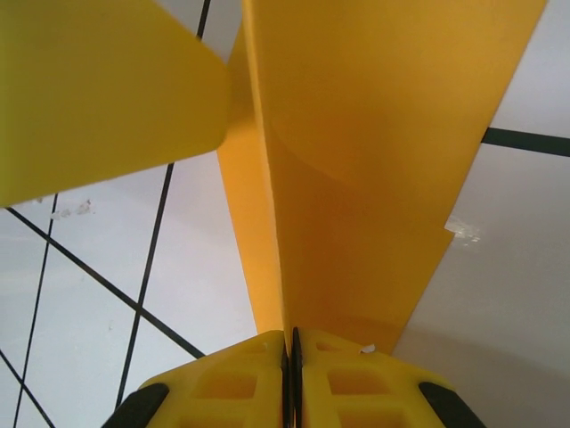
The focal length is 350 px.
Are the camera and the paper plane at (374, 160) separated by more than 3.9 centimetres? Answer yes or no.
yes
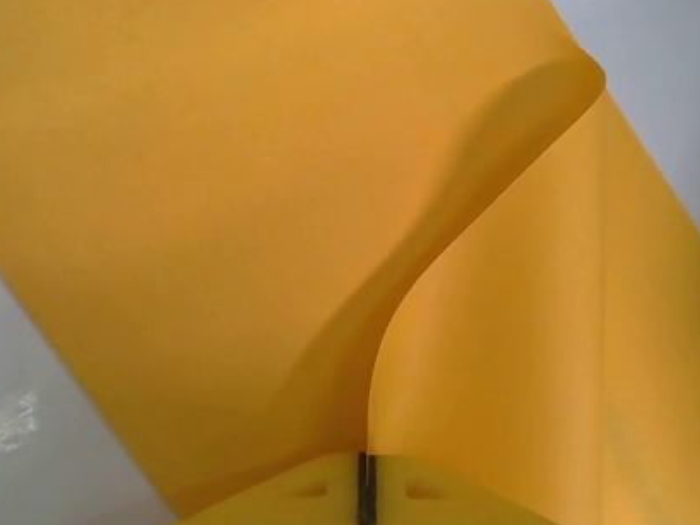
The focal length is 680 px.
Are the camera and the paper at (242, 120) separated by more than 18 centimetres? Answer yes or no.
no
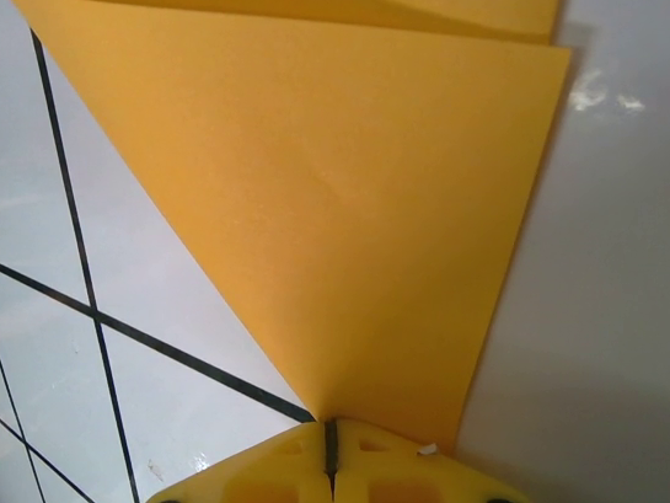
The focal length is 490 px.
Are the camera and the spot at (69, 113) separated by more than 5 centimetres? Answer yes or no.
yes
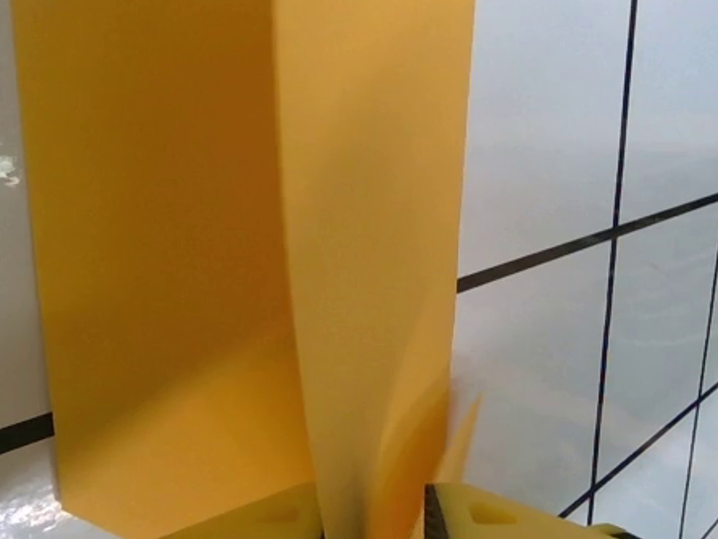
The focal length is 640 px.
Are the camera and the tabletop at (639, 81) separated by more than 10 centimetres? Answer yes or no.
yes
